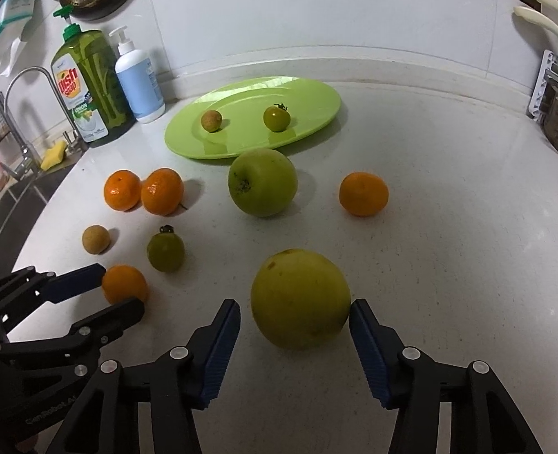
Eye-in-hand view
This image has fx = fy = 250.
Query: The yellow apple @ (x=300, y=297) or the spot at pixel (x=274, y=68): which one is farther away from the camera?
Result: The spot at pixel (x=274, y=68) is farther.
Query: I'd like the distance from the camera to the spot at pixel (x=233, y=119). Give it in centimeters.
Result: Somewhere near 29.8 centimeters.
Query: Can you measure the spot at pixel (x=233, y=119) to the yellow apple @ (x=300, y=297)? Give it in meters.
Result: Looks like 0.267 meters.
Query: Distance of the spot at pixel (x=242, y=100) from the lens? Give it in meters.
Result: 0.335 meters from the camera.
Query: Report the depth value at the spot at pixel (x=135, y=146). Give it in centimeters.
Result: It's 32.2 centimeters away.
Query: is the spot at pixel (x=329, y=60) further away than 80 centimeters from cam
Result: no
